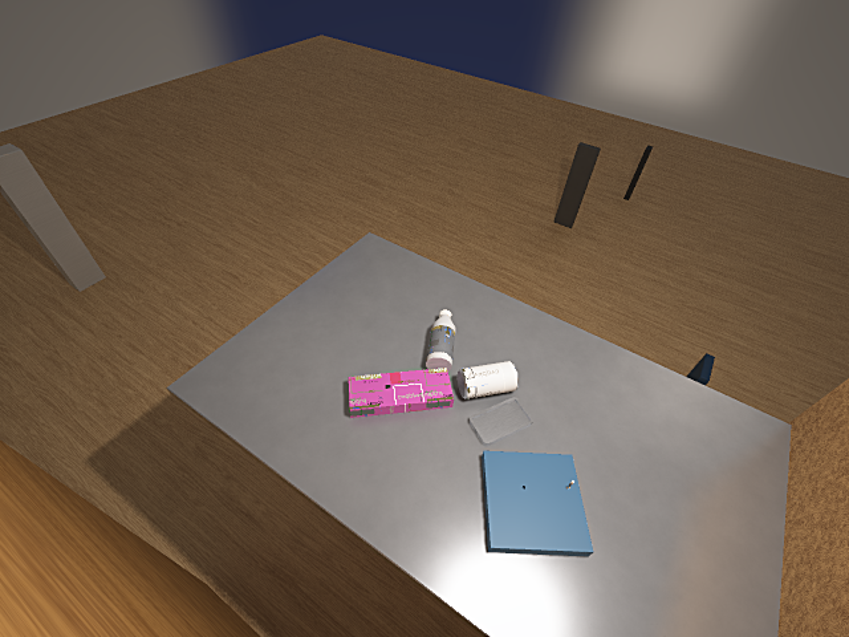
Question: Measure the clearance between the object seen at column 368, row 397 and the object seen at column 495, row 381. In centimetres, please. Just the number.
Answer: 2.0

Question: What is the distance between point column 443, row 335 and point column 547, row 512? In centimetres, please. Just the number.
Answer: 42.1

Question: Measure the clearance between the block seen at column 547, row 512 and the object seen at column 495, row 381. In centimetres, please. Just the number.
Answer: 12.0

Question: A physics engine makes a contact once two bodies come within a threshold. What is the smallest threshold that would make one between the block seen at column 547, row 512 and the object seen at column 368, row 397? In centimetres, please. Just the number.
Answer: 12.3

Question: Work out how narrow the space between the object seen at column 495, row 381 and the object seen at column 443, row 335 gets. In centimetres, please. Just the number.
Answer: 2.0

